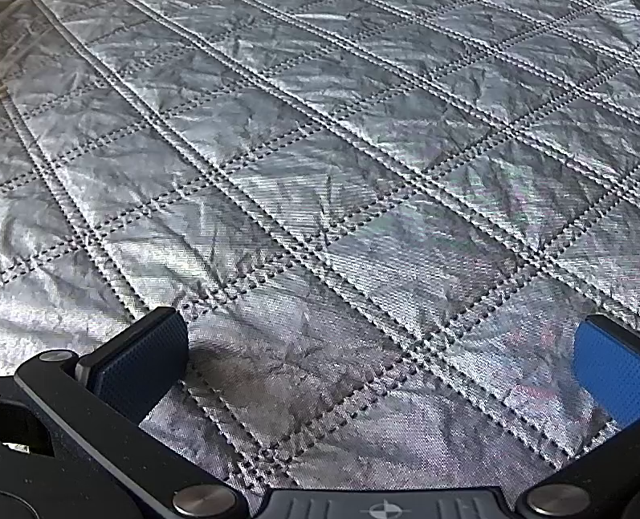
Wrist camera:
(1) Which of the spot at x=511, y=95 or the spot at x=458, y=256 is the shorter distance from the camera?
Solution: The spot at x=458, y=256.
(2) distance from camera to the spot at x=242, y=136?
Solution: 23.0cm.
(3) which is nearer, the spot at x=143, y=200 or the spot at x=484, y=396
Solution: The spot at x=484, y=396.
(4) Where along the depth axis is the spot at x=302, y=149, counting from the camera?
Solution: 22.2cm.
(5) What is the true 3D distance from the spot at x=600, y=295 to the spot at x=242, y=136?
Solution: 14.3cm.
